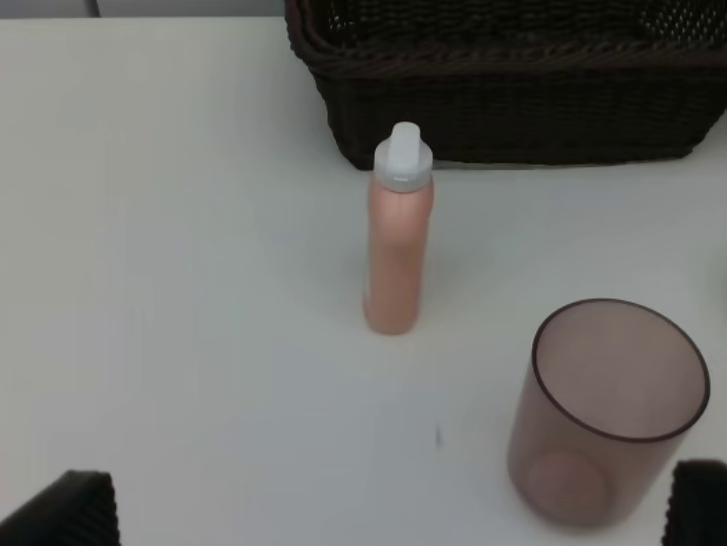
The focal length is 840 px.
Question: Working left-to-right across the frame, which of the mauve cup and the pink white-capped bottle at (398, 232) gets handled last, the pink white-capped bottle at (398, 232) or the mauve cup?
Answer: The mauve cup.

Question: If y increases upward from the bottom of the image, is the y of the pink white-capped bottle at (398, 232) minus the y of the mauve cup negative or positive?
Answer: Positive.

Question: A speaker who always confuses left and right asks for 'the left one' of the mauve cup and the pink white-capped bottle at (398, 232) in this picture. Which do they actually want, the mauve cup or the pink white-capped bottle at (398, 232)?
Answer: The mauve cup.

